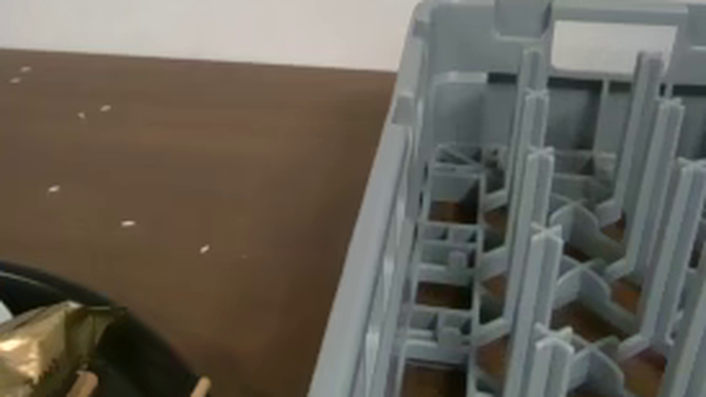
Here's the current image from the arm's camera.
Estimate depth: the spot at (338, 199). Answer in centimeters.
=> About 47.5 cm
Could you check which is nearer to the camera, the spot at (691, 315) or the spot at (37, 243)?
=> The spot at (691, 315)
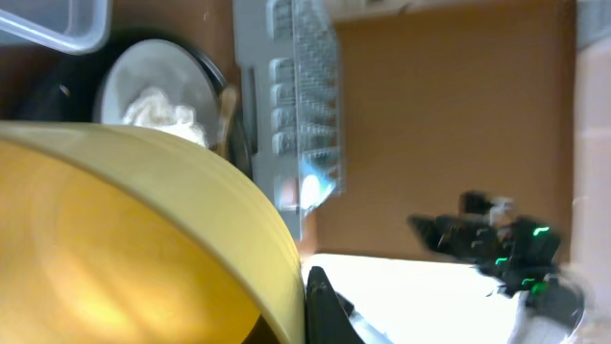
Estimate depth: the spot at (361, 75). Answer in centimeters.
=> About 107.3 cm
Could you check which is nearer to the camera, the spot at (579, 269) or the spot at (54, 288)?
=> The spot at (54, 288)
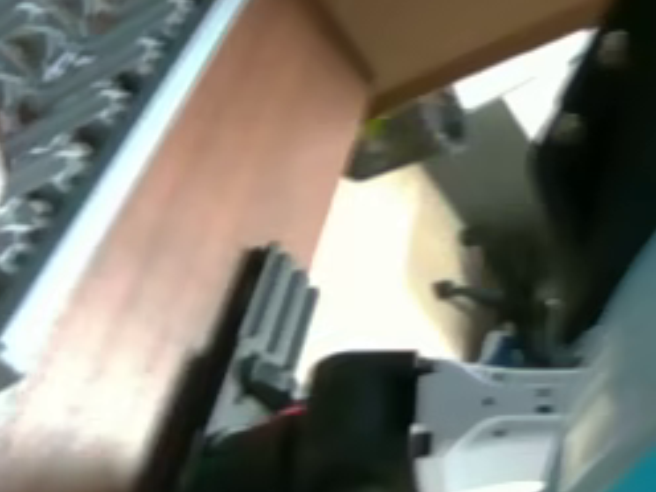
Estimate depth: the spot at (432, 331). Answer in centimeters.
=> About 258.6 cm
Could you check which is nearer to the camera, the spot at (199, 281) or the spot at (347, 35)?
=> The spot at (199, 281)
